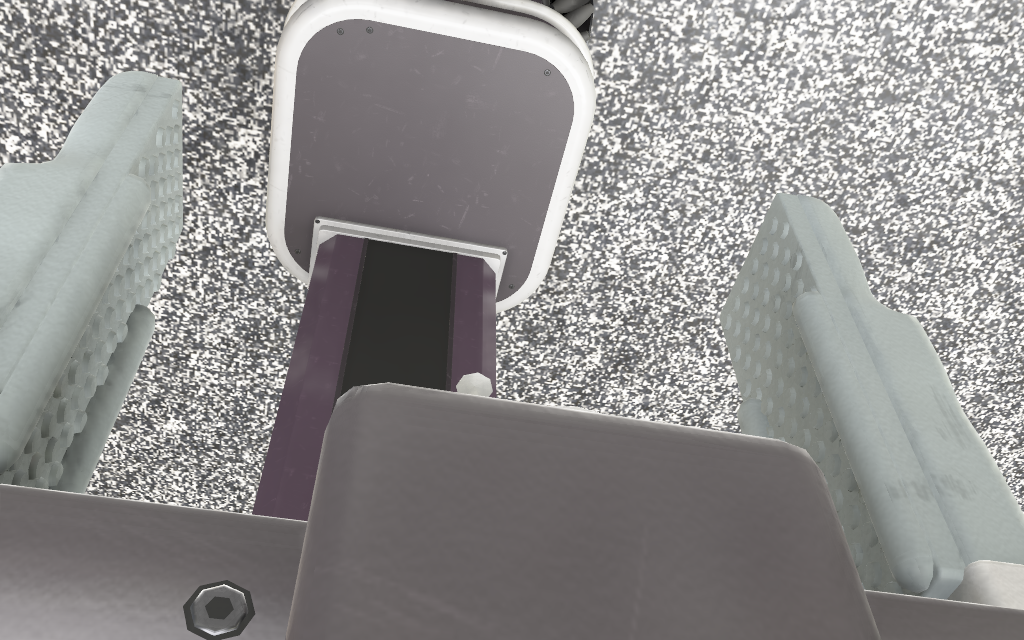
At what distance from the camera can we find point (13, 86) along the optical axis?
1.41m

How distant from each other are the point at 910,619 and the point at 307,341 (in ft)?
3.47

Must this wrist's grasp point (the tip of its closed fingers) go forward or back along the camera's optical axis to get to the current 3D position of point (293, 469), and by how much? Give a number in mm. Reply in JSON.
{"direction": "forward", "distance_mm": 786}

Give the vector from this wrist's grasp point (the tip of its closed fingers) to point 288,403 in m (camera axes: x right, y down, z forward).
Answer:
(-0.238, 0.110, 0.870)

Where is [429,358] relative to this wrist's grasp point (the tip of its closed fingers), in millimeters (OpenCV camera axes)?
(-92, 64, 957)

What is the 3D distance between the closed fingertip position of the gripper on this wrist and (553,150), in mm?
1079

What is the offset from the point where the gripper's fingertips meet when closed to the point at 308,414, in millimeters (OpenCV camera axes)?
(-212, 119, 848)

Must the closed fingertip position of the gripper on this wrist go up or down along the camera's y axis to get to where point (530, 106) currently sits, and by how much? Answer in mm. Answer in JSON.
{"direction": "up", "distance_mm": 248}

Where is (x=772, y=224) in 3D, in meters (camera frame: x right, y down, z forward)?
(0.042, -0.016, 0.153)

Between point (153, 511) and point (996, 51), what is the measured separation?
1.58 meters

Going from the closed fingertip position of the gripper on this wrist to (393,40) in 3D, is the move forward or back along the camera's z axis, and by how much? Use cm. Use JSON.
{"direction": "forward", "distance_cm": 96.2}

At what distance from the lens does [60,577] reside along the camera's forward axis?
6.6 cm

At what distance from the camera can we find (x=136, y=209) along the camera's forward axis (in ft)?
0.39

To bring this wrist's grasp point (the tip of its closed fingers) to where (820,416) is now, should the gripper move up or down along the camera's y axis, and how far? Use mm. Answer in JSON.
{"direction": "down", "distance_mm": 32}

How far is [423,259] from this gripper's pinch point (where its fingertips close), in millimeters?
1115

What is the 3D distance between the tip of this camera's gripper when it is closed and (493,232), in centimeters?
114.1

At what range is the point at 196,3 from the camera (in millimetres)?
1335

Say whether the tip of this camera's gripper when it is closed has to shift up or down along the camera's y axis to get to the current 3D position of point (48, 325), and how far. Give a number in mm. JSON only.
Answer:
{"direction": "down", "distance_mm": 19}

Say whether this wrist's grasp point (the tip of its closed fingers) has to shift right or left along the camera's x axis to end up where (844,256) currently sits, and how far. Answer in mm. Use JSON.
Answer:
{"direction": "right", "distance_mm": 56}

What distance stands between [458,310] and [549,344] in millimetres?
572
